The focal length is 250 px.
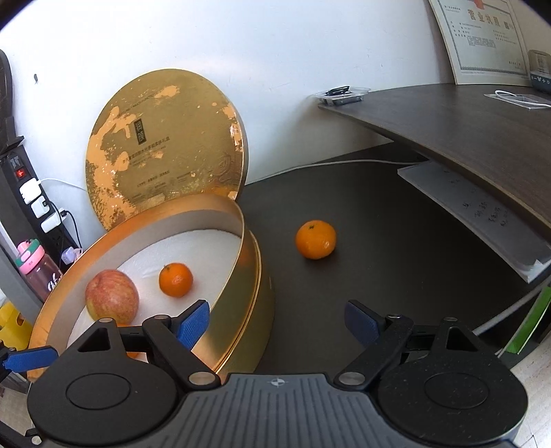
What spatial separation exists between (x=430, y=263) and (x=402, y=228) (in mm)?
69

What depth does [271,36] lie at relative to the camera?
1.251 feet

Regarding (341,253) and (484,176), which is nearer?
(484,176)

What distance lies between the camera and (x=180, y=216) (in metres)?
0.40

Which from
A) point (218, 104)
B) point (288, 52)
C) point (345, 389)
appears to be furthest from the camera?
point (288, 52)

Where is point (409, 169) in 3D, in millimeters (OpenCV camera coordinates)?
(230, -127, 394)

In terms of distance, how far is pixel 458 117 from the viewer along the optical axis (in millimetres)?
209

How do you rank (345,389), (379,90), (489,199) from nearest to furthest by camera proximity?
1. (345,389)
2. (489,199)
3. (379,90)

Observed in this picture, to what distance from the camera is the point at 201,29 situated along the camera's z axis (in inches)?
13.93

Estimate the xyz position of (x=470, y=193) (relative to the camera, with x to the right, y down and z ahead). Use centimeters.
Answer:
(28.3, -7.2, 29.6)

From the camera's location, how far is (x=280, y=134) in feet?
1.65

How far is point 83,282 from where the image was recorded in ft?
1.16

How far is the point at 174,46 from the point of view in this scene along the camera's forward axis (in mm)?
365

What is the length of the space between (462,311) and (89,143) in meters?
0.66

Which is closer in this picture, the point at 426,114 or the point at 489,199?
the point at 426,114

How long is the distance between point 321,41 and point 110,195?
52.5 centimetres

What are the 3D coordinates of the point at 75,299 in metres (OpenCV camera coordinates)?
(-0.353, 0.099, 0.332)

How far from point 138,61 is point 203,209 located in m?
0.36

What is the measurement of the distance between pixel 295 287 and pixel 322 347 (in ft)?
0.27

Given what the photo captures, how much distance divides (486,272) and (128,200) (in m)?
0.56

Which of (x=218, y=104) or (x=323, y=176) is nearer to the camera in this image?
(x=218, y=104)

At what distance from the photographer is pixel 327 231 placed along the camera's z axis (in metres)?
0.29

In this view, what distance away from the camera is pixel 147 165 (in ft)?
1.33
